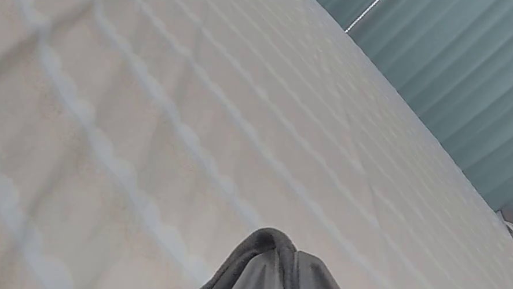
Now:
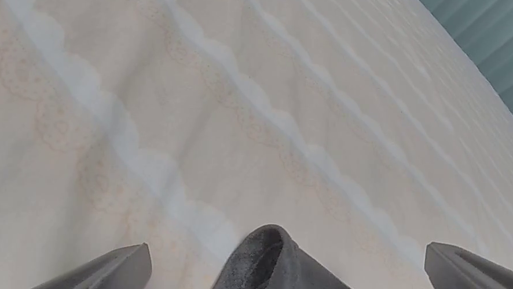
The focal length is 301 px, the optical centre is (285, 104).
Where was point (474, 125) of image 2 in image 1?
[413, 214]
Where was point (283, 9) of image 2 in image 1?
[203, 119]
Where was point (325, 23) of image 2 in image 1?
[248, 128]
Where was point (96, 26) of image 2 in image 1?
[23, 149]
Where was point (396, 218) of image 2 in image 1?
out of view
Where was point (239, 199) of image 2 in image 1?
out of view
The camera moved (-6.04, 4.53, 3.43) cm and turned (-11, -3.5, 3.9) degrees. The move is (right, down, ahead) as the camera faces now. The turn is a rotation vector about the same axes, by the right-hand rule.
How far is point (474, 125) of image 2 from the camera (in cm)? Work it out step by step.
In image 1: (413, 214)
Lens distortion: too large to triangulate
Depth ≈ 46.5 cm
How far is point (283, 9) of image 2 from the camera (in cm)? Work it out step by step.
In image 1: (203, 119)
Lens distortion: small
With the camera's turn undone = (203, 119) rotated by (11, 3.5, -3.9) degrees = (221, 66)
Disparity in x = 221 − 283 = -62 px
Pixels from centre = 221 − 285 = -64 px
Depth = (focal length × move right − pixels from centre × move ahead) ÷ disparity = (301 × (-6.04) − (-64) × 3.43) ÷ (-62) = (-1818.04 − (-219.52)) ÷ (-62) = -1598.52 ÷ (-62) = 25.8 cm
